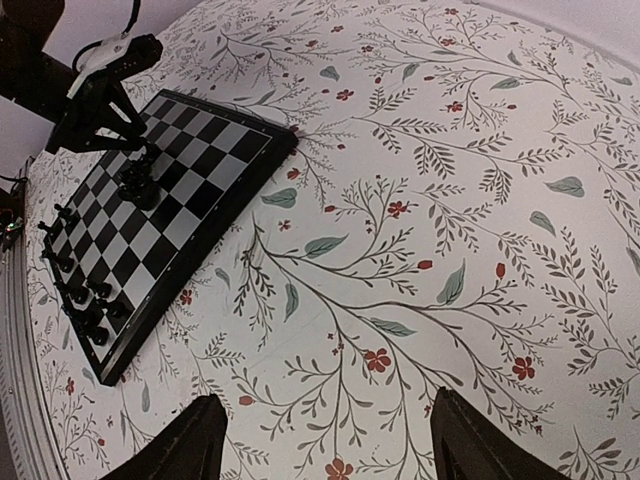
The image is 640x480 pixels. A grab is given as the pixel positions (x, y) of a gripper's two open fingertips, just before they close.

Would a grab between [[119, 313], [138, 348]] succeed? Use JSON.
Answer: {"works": false, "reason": "misses"}

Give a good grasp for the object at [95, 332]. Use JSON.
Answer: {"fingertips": [[92, 352], [101, 315]]}

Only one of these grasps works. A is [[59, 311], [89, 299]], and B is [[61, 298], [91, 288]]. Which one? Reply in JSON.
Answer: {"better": "B", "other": "slips"}

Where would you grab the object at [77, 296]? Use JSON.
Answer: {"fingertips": [[73, 307], [79, 277]]}

